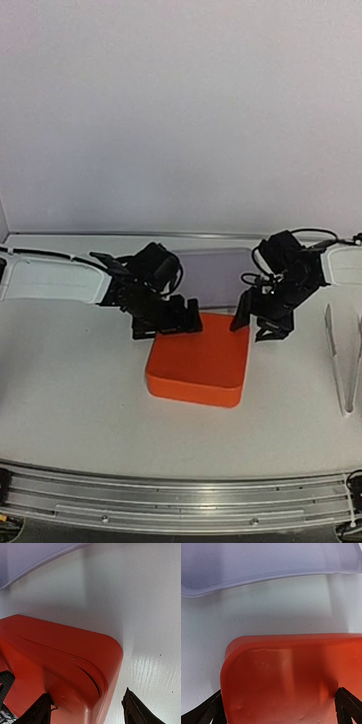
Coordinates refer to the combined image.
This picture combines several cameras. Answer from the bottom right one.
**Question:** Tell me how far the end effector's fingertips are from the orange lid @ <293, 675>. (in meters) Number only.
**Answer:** 0.033

